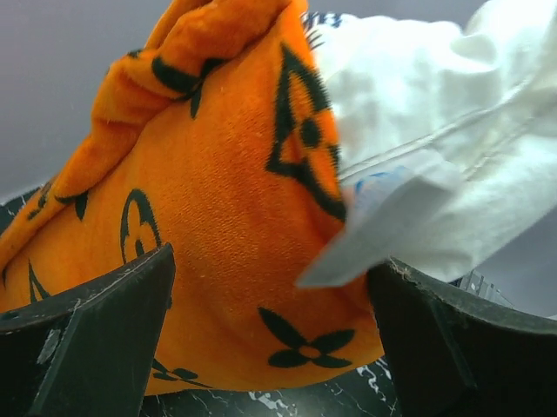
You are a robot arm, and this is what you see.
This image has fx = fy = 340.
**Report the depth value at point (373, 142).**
12.8 cm

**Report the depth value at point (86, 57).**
52.1 cm

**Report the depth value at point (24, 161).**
54.2 cm

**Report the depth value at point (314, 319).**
15.3 cm

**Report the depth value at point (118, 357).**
9.6 cm

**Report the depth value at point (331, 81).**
13.3 cm

